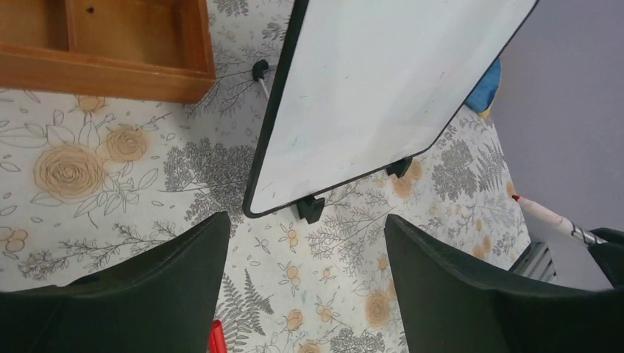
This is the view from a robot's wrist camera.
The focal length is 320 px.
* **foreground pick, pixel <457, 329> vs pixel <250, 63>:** Pixel <457, 329>.
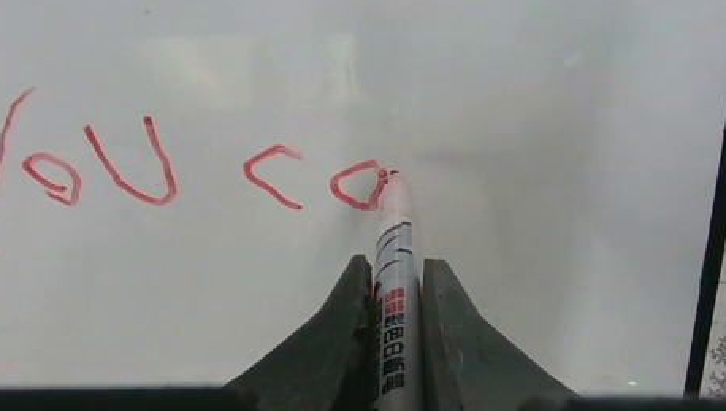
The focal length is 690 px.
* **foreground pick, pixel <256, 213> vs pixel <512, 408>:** Pixel <512, 408>.
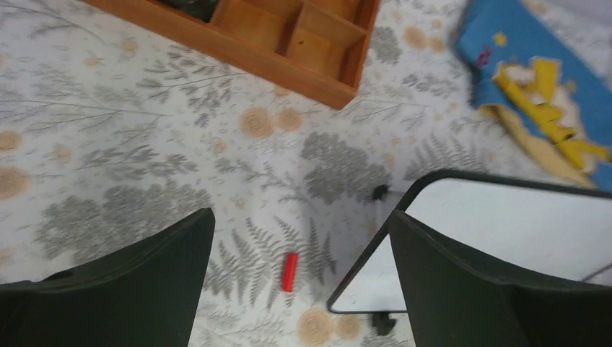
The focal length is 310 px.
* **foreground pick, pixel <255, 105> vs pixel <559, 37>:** Pixel <255, 105>.
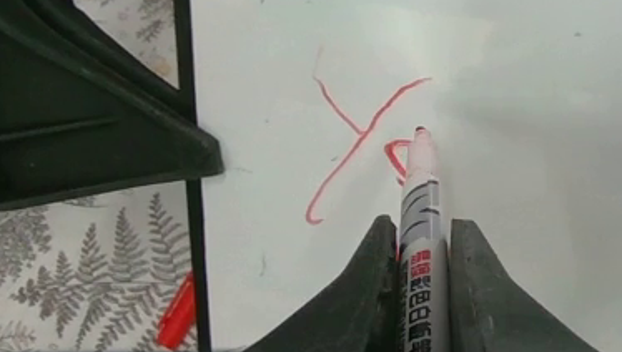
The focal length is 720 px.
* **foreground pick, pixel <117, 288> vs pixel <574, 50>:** Pixel <574, 50>.
